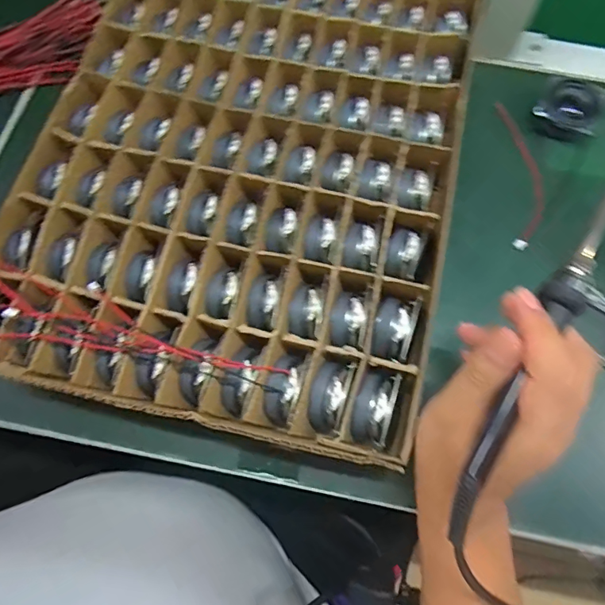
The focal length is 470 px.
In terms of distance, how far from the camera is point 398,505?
0.32m

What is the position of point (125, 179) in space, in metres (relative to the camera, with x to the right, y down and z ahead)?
(-0.125, -0.088, 0.340)

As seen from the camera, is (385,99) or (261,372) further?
(385,99)

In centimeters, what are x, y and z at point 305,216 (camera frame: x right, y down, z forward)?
(0.3, -6.1, 32.6)

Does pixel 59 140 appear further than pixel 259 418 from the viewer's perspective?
Yes

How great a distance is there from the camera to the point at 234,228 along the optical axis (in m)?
0.34

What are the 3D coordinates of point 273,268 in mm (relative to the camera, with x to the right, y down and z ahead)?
(-19, -23, 321)

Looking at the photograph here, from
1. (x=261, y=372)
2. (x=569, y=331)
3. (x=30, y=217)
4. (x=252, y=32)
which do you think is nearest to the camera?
(x=569, y=331)

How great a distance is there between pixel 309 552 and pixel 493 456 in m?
0.31

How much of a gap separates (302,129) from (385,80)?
0.254 feet

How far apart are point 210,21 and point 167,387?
28.8 centimetres

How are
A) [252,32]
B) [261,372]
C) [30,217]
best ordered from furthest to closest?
[252,32]
[30,217]
[261,372]

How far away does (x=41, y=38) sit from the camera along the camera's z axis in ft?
1.31

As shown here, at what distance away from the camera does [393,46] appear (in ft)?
1.18

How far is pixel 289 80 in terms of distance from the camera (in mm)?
354

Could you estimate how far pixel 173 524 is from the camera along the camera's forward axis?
32.8cm

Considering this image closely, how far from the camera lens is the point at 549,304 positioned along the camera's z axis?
0.780 feet

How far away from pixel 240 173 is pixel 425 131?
0.15 m

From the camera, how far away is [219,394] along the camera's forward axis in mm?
305

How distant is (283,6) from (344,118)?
0.377 ft

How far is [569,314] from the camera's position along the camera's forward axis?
0.777ft

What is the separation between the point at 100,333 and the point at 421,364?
0.665 feet

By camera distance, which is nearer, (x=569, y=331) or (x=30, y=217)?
(x=569, y=331)
